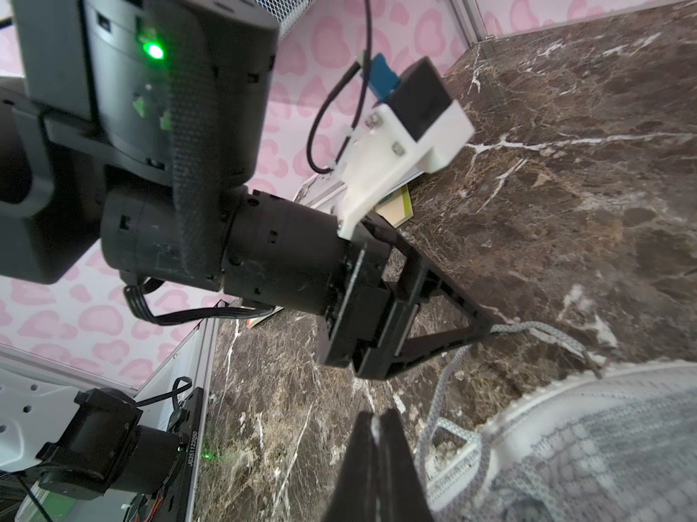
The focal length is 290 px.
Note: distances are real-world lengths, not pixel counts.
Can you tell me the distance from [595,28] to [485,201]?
0.820ft

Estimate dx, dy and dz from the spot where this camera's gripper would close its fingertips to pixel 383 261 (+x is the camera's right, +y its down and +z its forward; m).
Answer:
(0.008, -0.051, 0.040)

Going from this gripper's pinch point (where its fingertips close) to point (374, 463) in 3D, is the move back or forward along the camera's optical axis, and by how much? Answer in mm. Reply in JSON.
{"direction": "back", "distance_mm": 24}

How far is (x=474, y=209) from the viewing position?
296 mm

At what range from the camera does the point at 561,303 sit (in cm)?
19.0

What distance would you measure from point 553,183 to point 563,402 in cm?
19.0

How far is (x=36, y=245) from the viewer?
114 mm

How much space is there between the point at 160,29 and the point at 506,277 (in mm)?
243

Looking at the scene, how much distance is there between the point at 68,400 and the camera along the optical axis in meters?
0.324

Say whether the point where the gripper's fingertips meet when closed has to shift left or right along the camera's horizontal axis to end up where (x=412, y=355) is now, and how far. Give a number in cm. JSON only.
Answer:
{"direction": "right", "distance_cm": 2.5}

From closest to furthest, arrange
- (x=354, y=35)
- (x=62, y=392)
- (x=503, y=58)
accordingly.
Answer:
(x=62, y=392) < (x=503, y=58) < (x=354, y=35)

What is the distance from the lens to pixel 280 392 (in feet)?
1.151

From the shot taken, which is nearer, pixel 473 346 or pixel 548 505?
pixel 548 505

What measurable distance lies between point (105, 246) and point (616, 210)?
0.302 meters

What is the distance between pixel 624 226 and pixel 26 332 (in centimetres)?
91.6

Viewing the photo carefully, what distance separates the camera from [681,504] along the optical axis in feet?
0.312

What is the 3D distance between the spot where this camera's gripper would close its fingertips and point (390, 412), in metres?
0.010

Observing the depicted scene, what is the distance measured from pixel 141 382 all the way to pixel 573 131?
0.903m

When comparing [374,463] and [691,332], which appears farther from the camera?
[691,332]

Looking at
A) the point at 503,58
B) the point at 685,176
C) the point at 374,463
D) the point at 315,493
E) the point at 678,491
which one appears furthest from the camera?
the point at 503,58

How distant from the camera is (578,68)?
1.000ft

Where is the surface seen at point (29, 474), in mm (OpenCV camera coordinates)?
(-280, 176, 282)

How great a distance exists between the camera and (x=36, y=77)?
0.097 metres

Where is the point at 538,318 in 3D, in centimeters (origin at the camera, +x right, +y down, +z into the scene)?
(13.4, 3.8, 19.6)

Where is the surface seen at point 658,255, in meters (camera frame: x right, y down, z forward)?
(0.193, -0.003, 0.166)

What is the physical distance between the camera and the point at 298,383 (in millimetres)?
337

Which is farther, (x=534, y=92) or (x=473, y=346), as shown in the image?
(x=534, y=92)
